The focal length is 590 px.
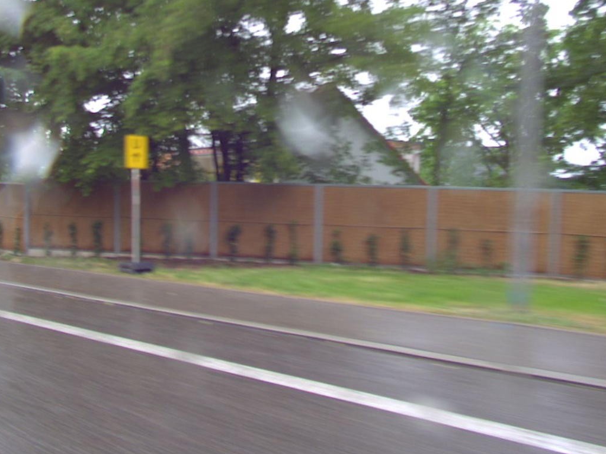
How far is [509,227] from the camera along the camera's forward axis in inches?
519

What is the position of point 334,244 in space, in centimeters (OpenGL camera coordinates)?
(70, -38, -1366)

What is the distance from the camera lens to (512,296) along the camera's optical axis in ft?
26.5

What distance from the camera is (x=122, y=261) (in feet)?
43.5

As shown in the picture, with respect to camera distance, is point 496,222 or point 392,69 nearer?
point 392,69

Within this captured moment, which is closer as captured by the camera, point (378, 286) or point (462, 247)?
point (378, 286)

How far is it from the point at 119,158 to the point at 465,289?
7801 millimetres

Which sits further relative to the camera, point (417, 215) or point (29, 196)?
point (29, 196)

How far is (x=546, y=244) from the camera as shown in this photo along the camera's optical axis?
43.1 ft

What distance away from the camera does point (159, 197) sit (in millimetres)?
14099

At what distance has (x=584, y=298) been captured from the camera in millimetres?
8078

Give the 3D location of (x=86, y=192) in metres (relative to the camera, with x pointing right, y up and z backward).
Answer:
(-5.16, 0.80, -13.65)

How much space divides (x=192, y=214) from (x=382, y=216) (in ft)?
14.6

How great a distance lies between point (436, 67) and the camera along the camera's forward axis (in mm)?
13357

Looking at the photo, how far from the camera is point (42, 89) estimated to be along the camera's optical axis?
13.7 metres

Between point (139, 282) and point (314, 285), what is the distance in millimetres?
3035

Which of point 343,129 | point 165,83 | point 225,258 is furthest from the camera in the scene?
point 343,129

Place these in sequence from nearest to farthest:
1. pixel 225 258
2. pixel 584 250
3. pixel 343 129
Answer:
pixel 584 250, pixel 225 258, pixel 343 129

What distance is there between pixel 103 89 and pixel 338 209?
5.93 meters

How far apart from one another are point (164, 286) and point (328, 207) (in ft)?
17.0

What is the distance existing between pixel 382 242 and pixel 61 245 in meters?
7.96

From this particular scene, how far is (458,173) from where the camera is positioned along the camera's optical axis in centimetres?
3442

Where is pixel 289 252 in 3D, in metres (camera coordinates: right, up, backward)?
(-0.32, -0.57, -13.83)
